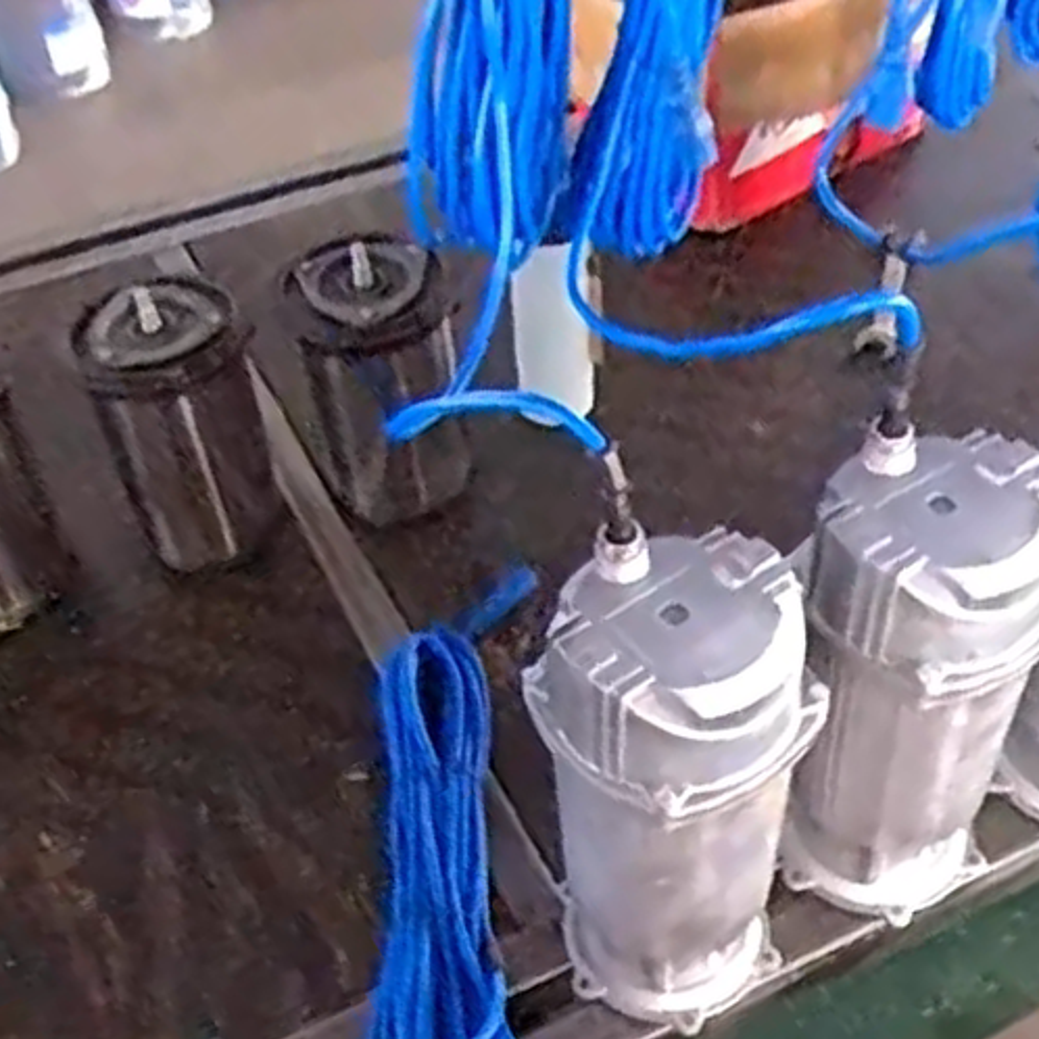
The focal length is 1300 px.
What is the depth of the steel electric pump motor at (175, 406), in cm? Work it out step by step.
Edge pixels: (135, 282), (243, 560)
Physical size ≈ 23.4 cm
Apparent size = √((243 − 135)² + (560 − 282)²) = 298 px
Distance = focal length × physical size ÷ apparent size = 1300 × 23.4 ÷ 298 = 102.1 cm
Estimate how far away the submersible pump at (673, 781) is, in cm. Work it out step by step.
Edge pixels: (679, 534), (679, 1031)
Physical size ≈ 27.3 cm
Apparent size = 1031 − 534 = 497 px
Distance = focal length × physical size ÷ apparent size = 1300 × 27.3 ÷ 497 = 71.4 cm
